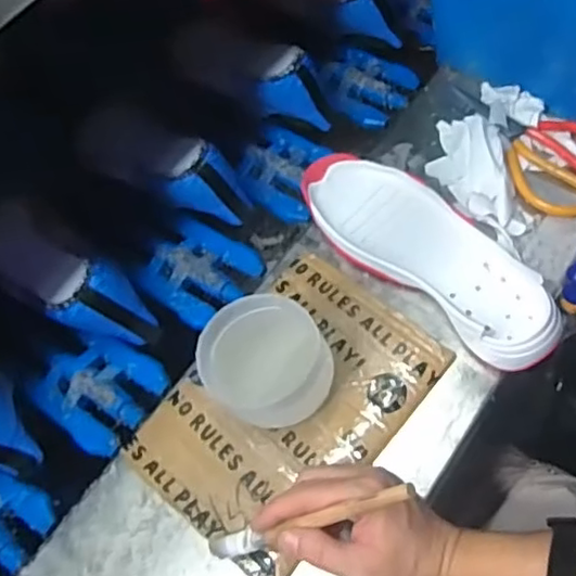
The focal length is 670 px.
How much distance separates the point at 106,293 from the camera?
64.4 cm

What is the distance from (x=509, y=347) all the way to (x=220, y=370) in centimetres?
23.0

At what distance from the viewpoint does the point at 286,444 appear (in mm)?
565

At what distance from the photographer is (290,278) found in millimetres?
634

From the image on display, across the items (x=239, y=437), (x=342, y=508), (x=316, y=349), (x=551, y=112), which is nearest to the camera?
(x=342, y=508)

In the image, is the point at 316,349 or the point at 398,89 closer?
the point at 316,349

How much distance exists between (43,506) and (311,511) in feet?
0.967

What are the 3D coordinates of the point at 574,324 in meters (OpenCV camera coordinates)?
(0.274, 0.036, 0.604)

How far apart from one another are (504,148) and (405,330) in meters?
0.212

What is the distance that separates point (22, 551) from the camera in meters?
0.636

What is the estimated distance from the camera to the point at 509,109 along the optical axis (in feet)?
2.143

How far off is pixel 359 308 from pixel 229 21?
0.405m

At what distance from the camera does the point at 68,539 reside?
1.951ft

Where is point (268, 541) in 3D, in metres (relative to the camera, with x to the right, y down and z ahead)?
(-0.008, 0.177, 0.494)

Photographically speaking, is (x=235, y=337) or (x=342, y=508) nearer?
(x=342, y=508)

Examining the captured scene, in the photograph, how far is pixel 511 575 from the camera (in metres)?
0.430

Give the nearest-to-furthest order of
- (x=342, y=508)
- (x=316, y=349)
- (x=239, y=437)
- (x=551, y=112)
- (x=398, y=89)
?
1. (x=342, y=508)
2. (x=316, y=349)
3. (x=239, y=437)
4. (x=551, y=112)
5. (x=398, y=89)

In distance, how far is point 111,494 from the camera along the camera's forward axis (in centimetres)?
60.2

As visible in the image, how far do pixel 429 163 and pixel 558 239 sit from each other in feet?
0.501

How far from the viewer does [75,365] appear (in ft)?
2.322

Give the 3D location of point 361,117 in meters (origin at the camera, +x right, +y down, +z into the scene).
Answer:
(0.088, -0.194, 0.757)

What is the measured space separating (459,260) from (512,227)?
0.070 meters

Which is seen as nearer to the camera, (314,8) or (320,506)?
(320,506)
